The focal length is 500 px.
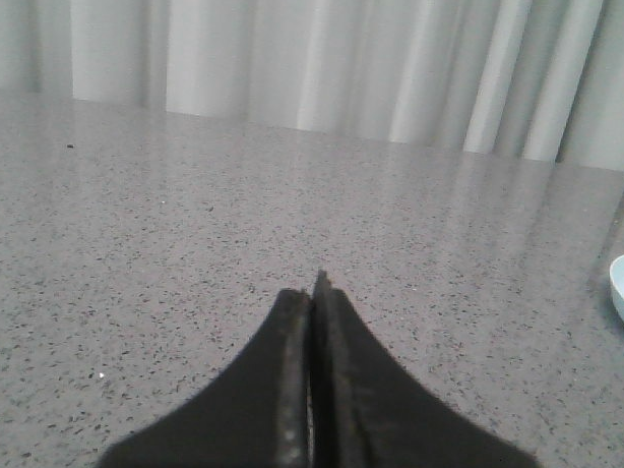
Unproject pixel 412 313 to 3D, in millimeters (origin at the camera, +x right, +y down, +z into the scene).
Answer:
(59, 47, 296)

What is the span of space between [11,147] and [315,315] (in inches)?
18.48

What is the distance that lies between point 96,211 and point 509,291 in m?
0.298

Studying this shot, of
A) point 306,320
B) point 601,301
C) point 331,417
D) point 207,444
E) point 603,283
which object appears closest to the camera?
point 207,444

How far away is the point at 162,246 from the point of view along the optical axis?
0.331m

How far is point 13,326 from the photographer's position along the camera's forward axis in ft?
0.794

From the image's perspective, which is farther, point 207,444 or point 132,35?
point 132,35

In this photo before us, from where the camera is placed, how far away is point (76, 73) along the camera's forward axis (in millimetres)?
670

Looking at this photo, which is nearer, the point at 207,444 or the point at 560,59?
the point at 207,444

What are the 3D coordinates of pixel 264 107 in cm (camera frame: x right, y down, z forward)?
(-6.8, -18.1, 70.6)

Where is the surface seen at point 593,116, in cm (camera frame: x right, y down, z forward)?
(40.0, -16.7, 70.7)

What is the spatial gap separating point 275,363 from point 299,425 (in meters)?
0.017

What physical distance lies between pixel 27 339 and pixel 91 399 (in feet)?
0.175

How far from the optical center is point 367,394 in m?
0.075

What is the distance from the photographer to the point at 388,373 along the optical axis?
0.269 ft

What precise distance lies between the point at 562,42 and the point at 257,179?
47.1 cm

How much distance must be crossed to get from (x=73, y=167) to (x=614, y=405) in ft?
1.418

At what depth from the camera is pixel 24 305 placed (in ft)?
0.845

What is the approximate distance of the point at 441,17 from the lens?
645 mm

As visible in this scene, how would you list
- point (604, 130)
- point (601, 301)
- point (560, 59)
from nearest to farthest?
point (601, 301)
point (560, 59)
point (604, 130)

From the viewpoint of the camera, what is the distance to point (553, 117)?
0.692m

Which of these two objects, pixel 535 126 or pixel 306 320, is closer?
pixel 306 320

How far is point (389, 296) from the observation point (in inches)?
12.25
